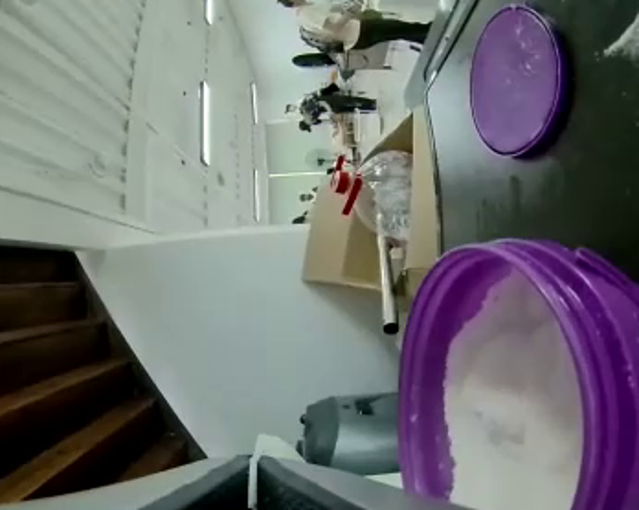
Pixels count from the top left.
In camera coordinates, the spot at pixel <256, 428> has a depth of 125.0 cm.
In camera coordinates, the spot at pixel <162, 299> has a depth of 135.1 cm.
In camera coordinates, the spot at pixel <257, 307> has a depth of 138.0 cm.
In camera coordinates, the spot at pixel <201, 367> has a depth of 128.7 cm.
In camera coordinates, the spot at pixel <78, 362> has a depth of 95.5 cm.
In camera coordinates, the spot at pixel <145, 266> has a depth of 139.3 cm.
